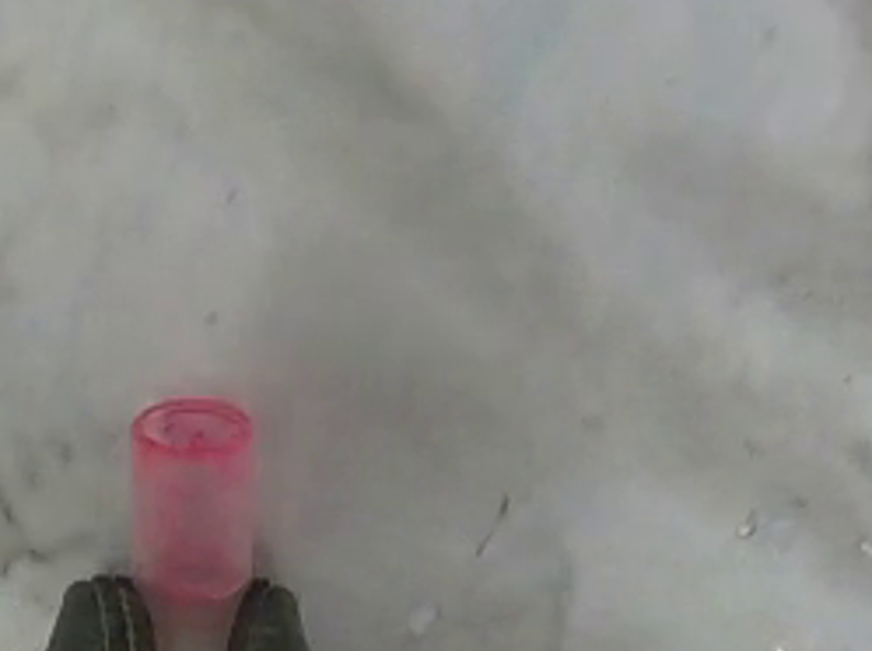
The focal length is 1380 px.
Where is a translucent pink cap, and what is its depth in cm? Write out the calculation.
Pixel: (194, 474)
Opposite edges: (134, 500), (253, 500)
Apparent span = 253 - 134 = 119 px
Real span ~ 1.2 cm
Depth = focal length * real span / apparent span = 1380 * 1.2 / 119 = 13.9 cm
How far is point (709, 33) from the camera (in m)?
0.119
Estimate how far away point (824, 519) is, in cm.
14.0
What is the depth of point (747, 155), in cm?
12.4
